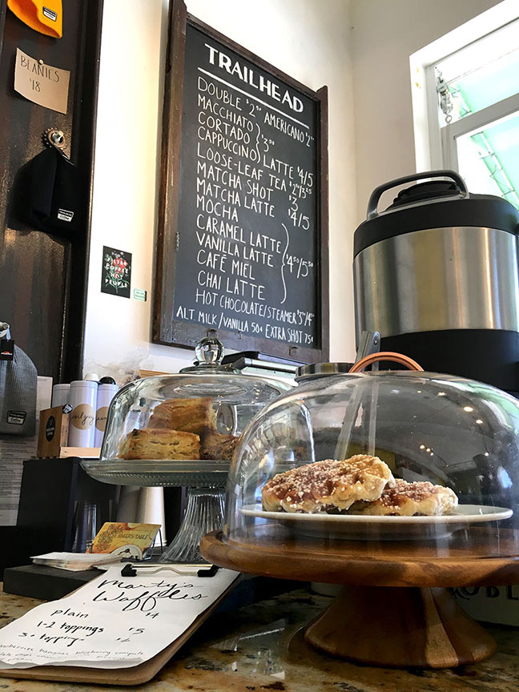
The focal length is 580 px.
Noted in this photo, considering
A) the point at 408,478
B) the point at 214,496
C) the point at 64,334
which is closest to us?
the point at 408,478

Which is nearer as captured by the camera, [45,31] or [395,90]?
[45,31]

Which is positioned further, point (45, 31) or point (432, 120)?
point (432, 120)

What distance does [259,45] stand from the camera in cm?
276

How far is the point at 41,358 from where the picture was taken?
1.89 m

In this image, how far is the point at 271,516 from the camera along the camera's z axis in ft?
1.82

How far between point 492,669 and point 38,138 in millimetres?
2062

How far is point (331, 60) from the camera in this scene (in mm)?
3125

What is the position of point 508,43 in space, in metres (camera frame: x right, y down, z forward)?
(1.19, -1.45, 2.76)

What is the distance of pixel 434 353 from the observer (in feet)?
3.51

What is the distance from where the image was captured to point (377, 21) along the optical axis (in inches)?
123

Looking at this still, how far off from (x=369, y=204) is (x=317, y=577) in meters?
1.01

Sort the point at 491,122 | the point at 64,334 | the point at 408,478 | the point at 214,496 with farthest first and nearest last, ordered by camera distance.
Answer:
the point at 491,122 > the point at 64,334 > the point at 214,496 > the point at 408,478

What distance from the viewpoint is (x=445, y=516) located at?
52 centimetres

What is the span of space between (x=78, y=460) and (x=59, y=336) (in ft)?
2.94

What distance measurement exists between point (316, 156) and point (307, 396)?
7.89 feet

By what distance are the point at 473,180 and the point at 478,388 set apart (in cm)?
244

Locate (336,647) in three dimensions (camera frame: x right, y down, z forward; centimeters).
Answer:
(7, 27, 52)

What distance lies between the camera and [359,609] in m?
0.54

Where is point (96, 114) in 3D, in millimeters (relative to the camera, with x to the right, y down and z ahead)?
(-583, -826, 2061)

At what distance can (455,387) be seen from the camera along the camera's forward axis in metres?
0.69

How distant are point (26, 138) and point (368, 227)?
1.35 m

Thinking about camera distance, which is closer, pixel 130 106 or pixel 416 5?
pixel 130 106
